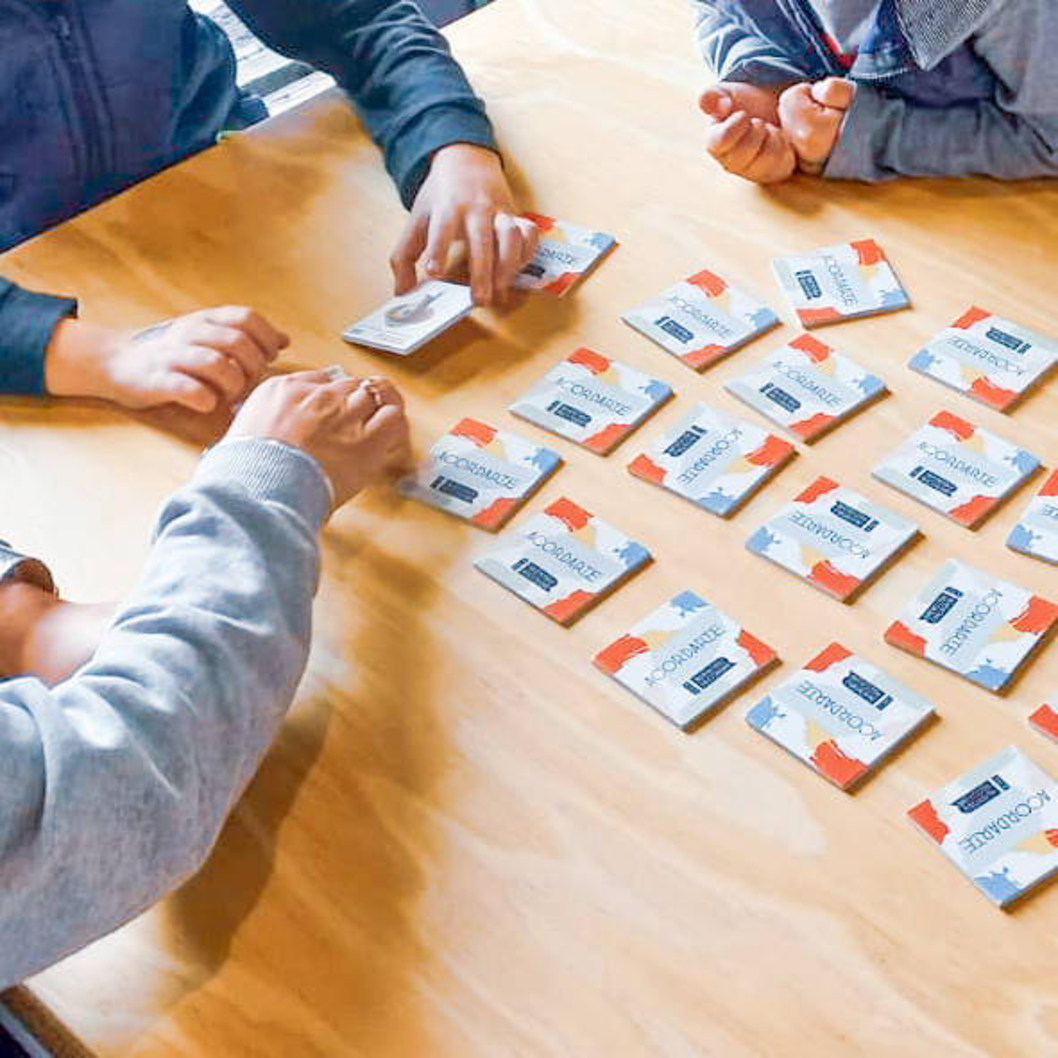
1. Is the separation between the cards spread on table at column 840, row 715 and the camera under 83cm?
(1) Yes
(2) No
(2)
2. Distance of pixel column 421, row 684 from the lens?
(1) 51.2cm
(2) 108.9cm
(2)
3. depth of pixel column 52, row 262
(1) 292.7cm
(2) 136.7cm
(2)
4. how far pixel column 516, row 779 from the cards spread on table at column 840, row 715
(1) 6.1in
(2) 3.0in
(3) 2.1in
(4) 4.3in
(1)
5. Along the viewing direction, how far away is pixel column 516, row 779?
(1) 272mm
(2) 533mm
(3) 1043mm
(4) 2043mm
(3)
